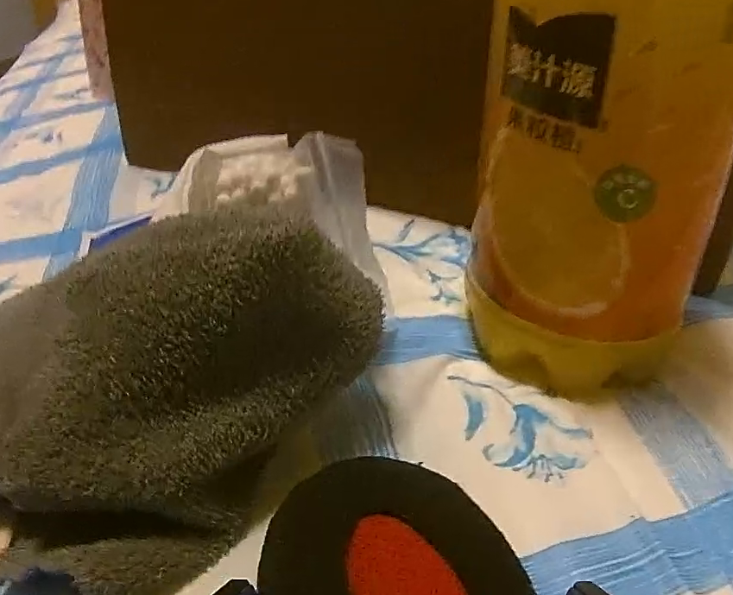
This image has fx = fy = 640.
Q1. Depth reading at the spot at column 268, row 515, in m?
A1. About 0.177 metres.

Q2. Depth reading at the spot at column 728, row 591, in m?
A2. About 0.150 metres.

Q3. Depth reading at the spot at column 224, row 325, in m?
A3. About 0.156 metres.

Q4. Depth reading at the spot at column 691, row 407, in m?
A4. About 0.212 metres.

Q5. Depth reading at the spot at column 655, row 168, in m?
A5. About 0.171 metres.

Q6. Depth reading at the spot at column 226, row 21, in m?
A6. About 0.293 metres.

Q7. In this picture, how far from the camera is the spot at column 195, row 224, in m?
A7. The depth is 0.172 metres.

